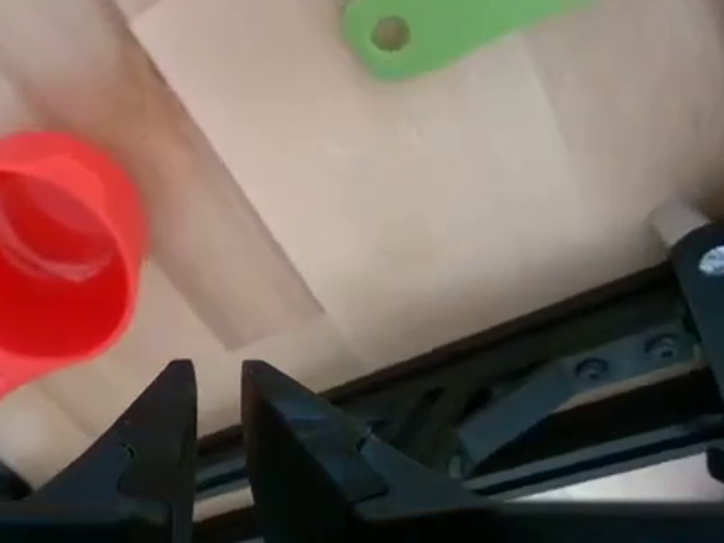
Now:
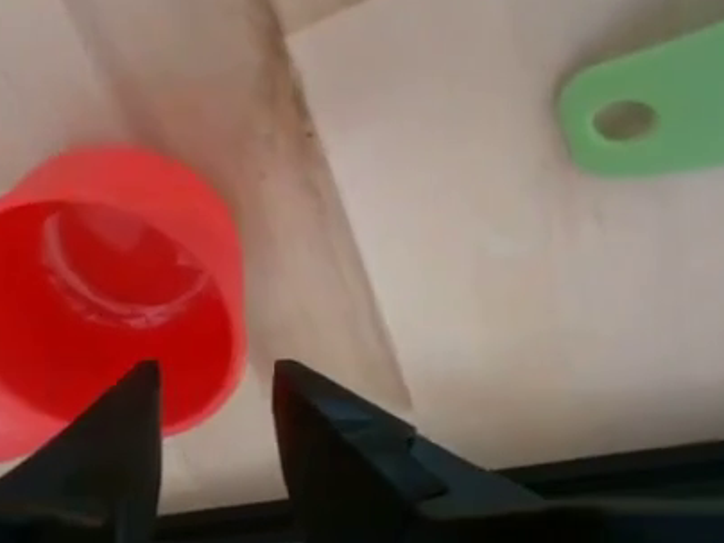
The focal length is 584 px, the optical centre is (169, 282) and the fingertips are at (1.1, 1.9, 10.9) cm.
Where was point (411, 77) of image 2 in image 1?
[230, 35]
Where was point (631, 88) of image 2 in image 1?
[387, 6]
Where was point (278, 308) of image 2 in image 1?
[188, 244]
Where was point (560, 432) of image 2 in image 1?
[446, 315]
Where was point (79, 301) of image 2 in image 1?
[30, 265]
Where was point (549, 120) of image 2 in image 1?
[340, 46]
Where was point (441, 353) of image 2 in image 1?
[331, 262]
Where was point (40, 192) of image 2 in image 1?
out of view
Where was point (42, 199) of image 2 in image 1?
out of view
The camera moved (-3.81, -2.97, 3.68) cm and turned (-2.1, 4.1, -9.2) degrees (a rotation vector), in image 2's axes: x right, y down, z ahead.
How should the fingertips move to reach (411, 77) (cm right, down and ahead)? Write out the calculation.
Same point in image 1: (230, 35)
Lens distortion: small
Without the rotation = (230, 35) rotated by (2.1, -4.1, 9.2) degrees = (229, 21)
Disparity in x = 229 - 411 = -182 px
Pixels from centre = 229 - 169 = 60 px
Depth = (focal length * move right - pixels from centre * move ahead) / disparity = (584 * (-3.81) - 60 * 3.68) / (-182) = (-2225.04 - 220.8) / (-182) = -2445.84 / (-182) = 13.4 cm
Right of the camera = (x - centre x) * depth / focal length = (411 - 169) * 13.4 / 584 = 5.6 cm
Down from the camera = (y - centre y) * depth / focal length = (77 - 282) * 13.4 / 584 = -4.7 cm
From the fingertips = (right, down, depth) - fingertips = (5.6, -4.7, 13.4) - (1.1, 1.9, 10.9) = (4.5, -6.6, 2.5) cm
Is that point where the fingertips would close? no
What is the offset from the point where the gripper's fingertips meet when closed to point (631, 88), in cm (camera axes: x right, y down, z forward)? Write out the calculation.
Same point in image 1: (387, 6)
Lens distortion: small
Without the rotation = (387, 6) rotated by (2.1, -4.1, 9.2) degrees = (386, 22)
Disparity in x = 386 - 631 = -245 px
Pixels from centre = 386 - 169 = 217 px
Depth = (focal length * move right - pixels from centre * move ahead) / disparity = (584 * (-3.81) - 217 * 3.68) / (-245) = (-2225.04 - 798.56) / (-245) = -3023.6 / (-245) = 12.3 cm
Right of the camera = (x - centre x) * depth / focal length = (631 - 169) * 12.3 / 584 = 9.7 cm
Down from the camera = (y - centre y) * depth / focal length = (88 - 282) * 12.3 / 584 = -4.1 cm
From the fingertips = (right, down, depth) - fingertips = (9.7, -4.1, 12.3) - (1.1, 1.9, 10.9) = (8.6, -6.0, 1.4) cm
Is that point where the fingertips would close? no
